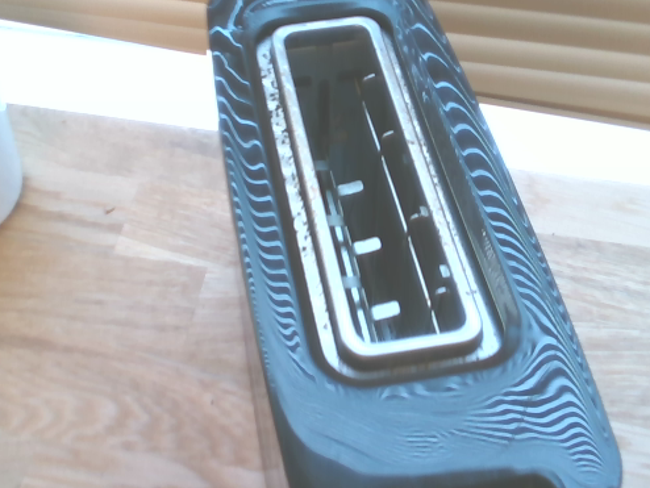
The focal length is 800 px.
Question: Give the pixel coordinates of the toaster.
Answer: x=412, y=368

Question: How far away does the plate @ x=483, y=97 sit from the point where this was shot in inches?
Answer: can't see any plate

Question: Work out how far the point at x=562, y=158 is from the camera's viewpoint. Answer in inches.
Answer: ~19 in

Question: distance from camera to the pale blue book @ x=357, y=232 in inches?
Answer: pale blue book not found

